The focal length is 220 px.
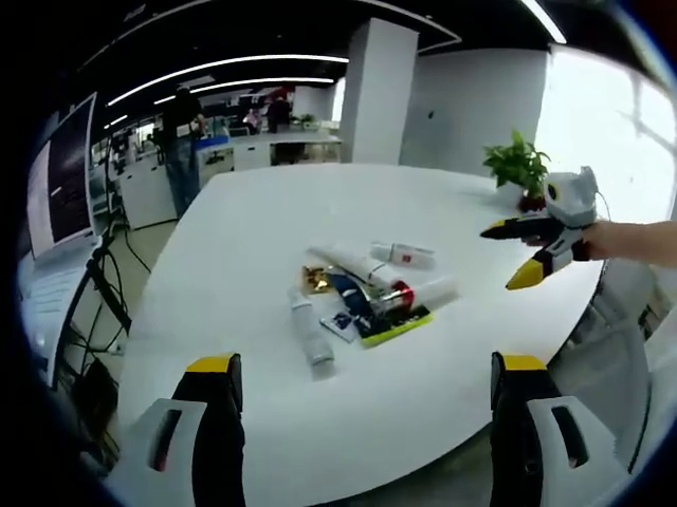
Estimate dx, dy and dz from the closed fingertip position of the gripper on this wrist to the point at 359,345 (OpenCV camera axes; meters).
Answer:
(0.001, 0.057, 0.145)

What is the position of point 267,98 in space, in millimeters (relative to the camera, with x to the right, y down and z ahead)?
(-1935, -3349, 3446)

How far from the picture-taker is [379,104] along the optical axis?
2272 mm

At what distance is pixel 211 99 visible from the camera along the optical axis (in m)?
3.19

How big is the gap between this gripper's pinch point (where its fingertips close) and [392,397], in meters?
0.14

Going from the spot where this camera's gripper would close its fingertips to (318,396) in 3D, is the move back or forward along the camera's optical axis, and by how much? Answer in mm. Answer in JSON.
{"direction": "forward", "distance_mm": 83}

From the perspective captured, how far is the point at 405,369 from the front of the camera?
24.7cm

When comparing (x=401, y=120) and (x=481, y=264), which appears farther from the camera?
(x=401, y=120)

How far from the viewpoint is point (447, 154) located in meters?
2.70

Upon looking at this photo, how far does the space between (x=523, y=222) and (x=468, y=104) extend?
2.93m

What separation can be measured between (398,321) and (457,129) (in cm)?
305.5

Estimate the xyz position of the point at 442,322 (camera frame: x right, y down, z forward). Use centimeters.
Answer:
(12.3, 9.3, 31.1)

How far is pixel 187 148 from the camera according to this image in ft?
4.67

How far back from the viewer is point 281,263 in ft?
1.26

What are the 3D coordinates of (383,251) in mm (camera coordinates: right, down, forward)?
(43, -16, 419)

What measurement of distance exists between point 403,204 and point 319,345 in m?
0.56

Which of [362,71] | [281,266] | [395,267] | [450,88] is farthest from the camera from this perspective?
[450,88]

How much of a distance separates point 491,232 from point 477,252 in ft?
0.69

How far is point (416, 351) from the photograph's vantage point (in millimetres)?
269

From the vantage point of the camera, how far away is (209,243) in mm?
410

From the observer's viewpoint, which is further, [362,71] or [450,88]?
[450,88]

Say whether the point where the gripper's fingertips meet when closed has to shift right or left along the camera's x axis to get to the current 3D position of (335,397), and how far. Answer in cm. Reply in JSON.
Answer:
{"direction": "left", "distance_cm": 2.4}

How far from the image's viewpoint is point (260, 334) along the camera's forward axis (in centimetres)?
26.2

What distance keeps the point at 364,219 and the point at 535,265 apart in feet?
1.40

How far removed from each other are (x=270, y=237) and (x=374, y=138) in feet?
8.62

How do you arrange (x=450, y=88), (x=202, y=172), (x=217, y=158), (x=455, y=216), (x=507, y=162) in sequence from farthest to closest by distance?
(x=217, y=158)
(x=202, y=172)
(x=450, y=88)
(x=507, y=162)
(x=455, y=216)

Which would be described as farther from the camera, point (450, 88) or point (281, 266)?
point (450, 88)
